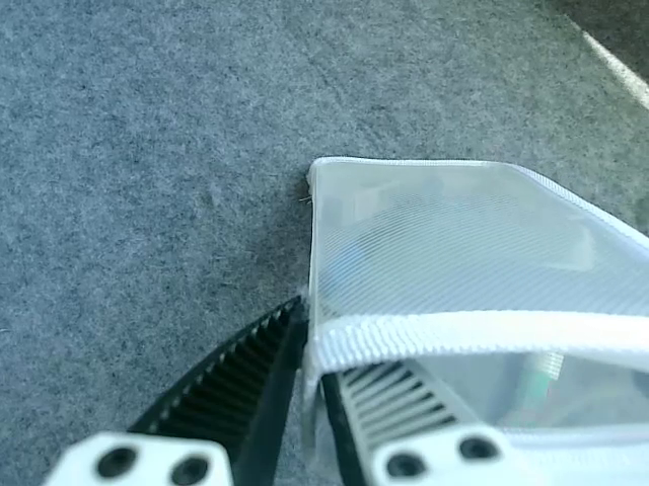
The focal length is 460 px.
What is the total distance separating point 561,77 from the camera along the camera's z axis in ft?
1.139

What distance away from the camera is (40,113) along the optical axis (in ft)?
0.932

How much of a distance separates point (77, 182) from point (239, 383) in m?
0.232

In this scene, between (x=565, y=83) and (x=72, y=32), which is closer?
(x=72, y=32)

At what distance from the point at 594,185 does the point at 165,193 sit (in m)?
0.291

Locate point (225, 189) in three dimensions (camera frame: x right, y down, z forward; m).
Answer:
(-0.063, -0.034, 0.286)

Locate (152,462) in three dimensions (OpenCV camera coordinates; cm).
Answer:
(-2.7, 3.3, 7.0)

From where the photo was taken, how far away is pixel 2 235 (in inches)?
10.28

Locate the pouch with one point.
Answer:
(456, 254)

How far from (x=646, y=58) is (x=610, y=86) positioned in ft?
0.166

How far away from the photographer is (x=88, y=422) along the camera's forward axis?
0.790 feet

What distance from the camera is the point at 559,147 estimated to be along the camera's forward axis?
0.329m

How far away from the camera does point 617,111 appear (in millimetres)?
346

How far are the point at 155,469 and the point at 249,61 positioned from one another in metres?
0.291

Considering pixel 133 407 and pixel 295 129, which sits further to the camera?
pixel 295 129

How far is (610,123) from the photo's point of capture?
34.2 cm

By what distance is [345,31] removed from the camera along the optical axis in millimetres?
330

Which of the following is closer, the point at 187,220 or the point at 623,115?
the point at 187,220
